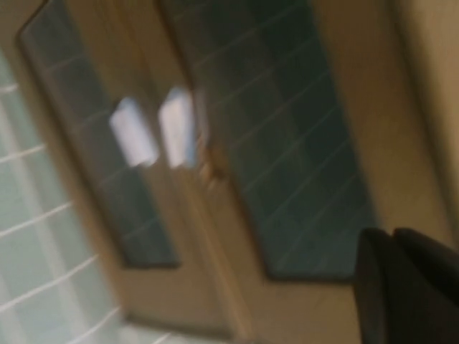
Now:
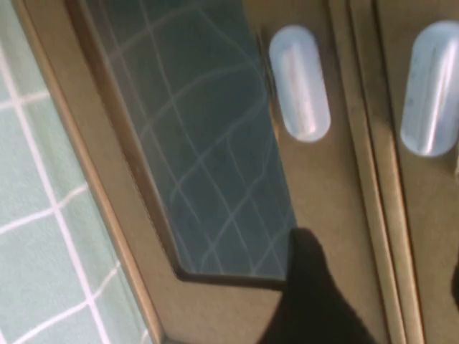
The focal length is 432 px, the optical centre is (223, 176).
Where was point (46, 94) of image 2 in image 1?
[43, 147]
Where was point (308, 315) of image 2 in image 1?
on the gripper
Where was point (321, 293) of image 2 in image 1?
on the gripper
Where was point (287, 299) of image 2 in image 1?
on the gripper
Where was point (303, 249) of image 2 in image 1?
on the gripper
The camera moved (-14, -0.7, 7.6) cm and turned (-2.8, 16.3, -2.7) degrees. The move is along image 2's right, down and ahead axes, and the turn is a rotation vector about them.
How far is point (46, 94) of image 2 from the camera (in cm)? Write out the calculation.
In image 1: (43, 147)
Lens distortion: small
Corrected for the turn = (43, 147) rotated by (2.8, -16.3, 2.7) degrees = (-125, 105)
Parallax in x = -125 − 46 = -171 px
Pixels from centre = -125 − 223 = -348 px
Depth = (focal length × move right − pixels from centre × move ahead) ÷ parallax = (432 × (-14) − (-348) × 7.6) ÷ (-171) = (-6048 − (-2644.8)) ÷ (-171) = -3403.2 ÷ (-171) = 19.9 cm
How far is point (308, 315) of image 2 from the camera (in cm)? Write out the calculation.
In image 1: it moves with the camera, so can't triangulate
Depth ≈ 6.6 cm
